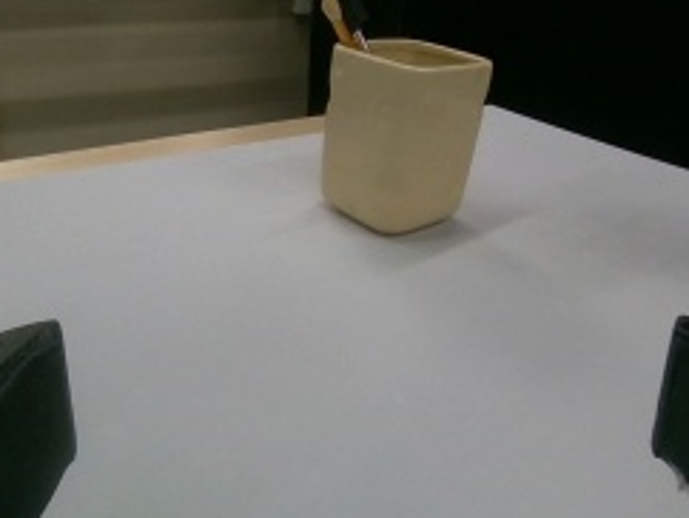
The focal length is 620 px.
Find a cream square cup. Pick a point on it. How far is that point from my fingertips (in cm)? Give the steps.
Where the fingertips would meet: pixel (355, 343), depth ~ 11.4 cm
Cream square cup: pixel (408, 89), depth ~ 35.9 cm
Ahead = object depth - fingertip depth = 35.9 - 11.4 = 24.5 cm
Right of the fingertips ~ 5.2 cm
Down from the fingertips ~ -13.1 cm
Straight-line distance = sqrt(ahead**2 + right**2 + down**2) = sqrt(24.5**2 + 5.2**2 + (-13.1)**2) = 28.3 cm
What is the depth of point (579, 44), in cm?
108.0
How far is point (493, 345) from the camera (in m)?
0.317
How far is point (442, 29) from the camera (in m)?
1.349
